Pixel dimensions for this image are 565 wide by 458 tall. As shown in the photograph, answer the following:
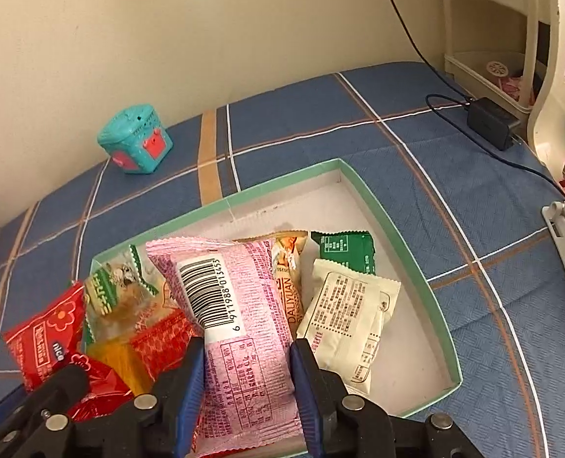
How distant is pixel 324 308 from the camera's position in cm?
18.2

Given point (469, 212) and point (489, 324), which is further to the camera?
point (469, 212)

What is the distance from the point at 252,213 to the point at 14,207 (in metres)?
0.609

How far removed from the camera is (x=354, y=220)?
27.5 centimetres

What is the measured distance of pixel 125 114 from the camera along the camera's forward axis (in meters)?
0.368

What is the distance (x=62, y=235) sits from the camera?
37.2 cm

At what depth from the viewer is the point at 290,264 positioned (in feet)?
0.727

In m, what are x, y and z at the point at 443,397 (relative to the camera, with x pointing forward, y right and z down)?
(0.146, 0.105, 0.099)

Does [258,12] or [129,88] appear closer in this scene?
[258,12]

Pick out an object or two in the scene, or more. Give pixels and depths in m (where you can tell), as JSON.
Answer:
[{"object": "pink snack packet", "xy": [235, 328], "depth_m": 0.109}, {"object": "red packet", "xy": [54, 347], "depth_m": 0.112}, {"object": "black charger", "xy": [489, 115]}]

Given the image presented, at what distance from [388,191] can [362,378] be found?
0.189 meters

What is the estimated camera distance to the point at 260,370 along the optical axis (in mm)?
107

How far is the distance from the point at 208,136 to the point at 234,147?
0.065 metres

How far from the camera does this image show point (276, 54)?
446 millimetres

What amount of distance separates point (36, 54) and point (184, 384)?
574mm

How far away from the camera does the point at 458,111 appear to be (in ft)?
1.159

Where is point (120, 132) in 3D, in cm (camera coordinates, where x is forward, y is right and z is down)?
(34.5, -21.1, -13.6)

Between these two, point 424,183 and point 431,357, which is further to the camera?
point 424,183
